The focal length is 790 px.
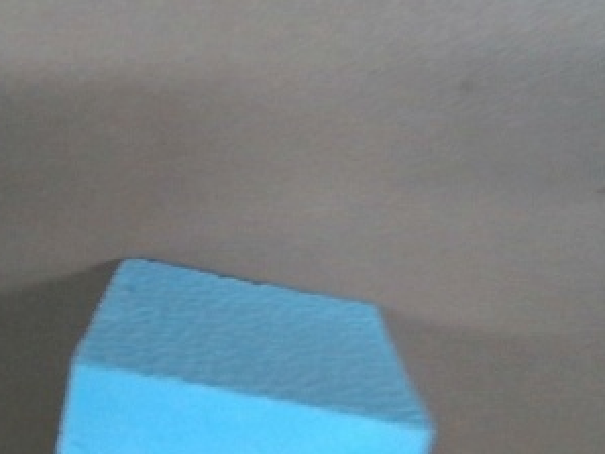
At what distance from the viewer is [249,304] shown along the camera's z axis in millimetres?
167

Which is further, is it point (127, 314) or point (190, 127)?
point (190, 127)

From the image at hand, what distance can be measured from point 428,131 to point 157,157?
0.061 metres

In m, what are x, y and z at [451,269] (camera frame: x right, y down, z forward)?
(0.034, 0.010, 0.188)

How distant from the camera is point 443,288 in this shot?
0.189 meters

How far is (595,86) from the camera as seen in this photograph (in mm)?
180

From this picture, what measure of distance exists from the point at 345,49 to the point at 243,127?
28 mm

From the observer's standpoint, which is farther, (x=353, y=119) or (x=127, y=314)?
(x=353, y=119)

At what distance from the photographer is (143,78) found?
0.566 ft

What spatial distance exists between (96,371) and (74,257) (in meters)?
0.066

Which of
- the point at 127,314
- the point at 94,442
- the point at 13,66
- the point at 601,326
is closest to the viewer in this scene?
the point at 94,442

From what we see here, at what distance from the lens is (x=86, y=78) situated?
172mm

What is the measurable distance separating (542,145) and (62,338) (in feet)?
0.394

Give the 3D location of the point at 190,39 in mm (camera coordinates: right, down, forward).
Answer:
(-24, -41, 171)

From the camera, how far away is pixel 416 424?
0.128 meters

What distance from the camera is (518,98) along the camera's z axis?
0.588 feet

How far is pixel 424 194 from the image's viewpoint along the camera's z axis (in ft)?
0.601

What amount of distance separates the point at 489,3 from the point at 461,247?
0.178 ft

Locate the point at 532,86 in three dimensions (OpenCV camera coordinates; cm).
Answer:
(5.0, -3.1, 17.9)

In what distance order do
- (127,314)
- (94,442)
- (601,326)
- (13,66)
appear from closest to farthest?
1. (94,442)
2. (127,314)
3. (13,66)
4. (601,326)

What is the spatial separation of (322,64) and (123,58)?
0.143 feet

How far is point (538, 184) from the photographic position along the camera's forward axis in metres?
0.184
